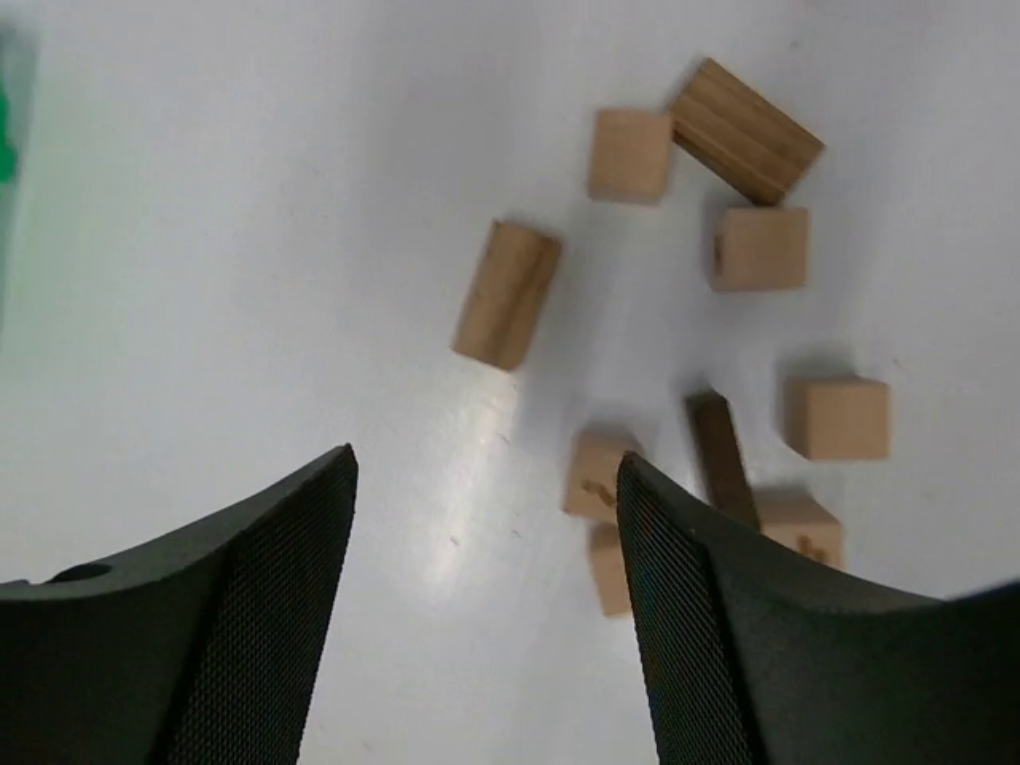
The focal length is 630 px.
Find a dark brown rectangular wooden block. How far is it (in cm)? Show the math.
Position in the image: (727, 126)
Edge pixels: (682, 92), (797, 179)
Apparent size = √((797 - 682)² + (179 - 92)²) = 144 px
True size ≈ 5.7 cm
Distance = focal length · true size / apparent size = 630 · 5.7 / 144 = 24.9 cm
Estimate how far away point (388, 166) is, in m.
0.281
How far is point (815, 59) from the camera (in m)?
0.250
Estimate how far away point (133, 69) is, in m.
0.295
